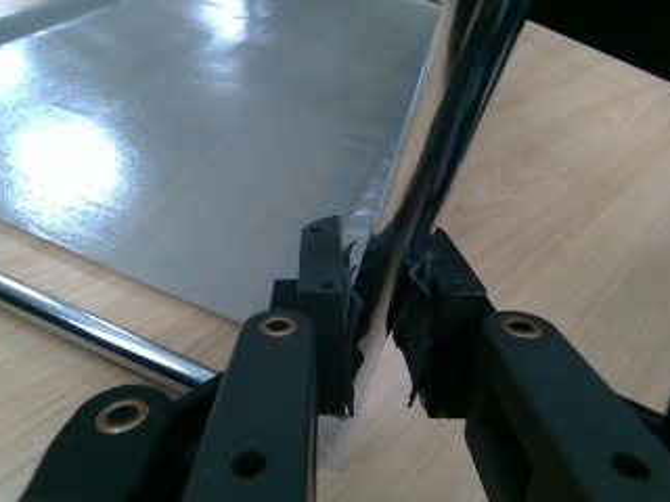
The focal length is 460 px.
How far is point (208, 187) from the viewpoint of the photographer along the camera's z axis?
204 millimetres

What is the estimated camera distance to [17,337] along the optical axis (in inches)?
5.40

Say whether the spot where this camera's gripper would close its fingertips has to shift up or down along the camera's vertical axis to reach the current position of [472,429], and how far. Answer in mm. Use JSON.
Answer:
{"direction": "down", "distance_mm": 29}

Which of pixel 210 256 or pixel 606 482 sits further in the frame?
pixel 210 256

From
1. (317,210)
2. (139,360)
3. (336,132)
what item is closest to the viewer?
(139,360)

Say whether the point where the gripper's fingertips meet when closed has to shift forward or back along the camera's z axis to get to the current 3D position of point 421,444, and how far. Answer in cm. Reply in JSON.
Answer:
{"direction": "forward", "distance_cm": 2.7}

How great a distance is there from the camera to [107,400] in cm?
6.1

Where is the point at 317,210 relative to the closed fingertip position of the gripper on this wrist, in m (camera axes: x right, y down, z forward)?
(-0.015, -0.020, 0.094)

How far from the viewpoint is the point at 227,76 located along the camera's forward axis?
0.277 m

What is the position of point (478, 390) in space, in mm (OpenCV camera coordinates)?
(24, 23, 76)

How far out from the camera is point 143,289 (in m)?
0.158

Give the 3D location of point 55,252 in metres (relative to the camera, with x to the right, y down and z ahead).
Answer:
(-0.102, 0.000, 0.162)

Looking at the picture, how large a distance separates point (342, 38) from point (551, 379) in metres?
0.339

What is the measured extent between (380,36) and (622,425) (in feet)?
1.188

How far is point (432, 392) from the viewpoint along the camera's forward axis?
83 mm

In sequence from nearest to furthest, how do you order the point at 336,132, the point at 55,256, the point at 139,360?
the point at 139,360
the point at 55,256
the point at 336,132

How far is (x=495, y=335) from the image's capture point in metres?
0.072

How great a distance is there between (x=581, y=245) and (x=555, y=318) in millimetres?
56

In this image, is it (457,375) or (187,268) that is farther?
(187,268)

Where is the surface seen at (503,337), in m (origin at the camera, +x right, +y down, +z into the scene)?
(0.026, 0.014, 0.071)

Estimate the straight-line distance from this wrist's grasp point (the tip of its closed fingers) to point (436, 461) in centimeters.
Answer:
6.9

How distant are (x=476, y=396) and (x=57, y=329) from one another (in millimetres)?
128

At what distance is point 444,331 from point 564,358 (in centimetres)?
1.9

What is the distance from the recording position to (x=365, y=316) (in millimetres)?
94

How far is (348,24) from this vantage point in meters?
0.371

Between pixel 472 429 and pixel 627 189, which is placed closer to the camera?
pixel 472 429

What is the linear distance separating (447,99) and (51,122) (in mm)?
214
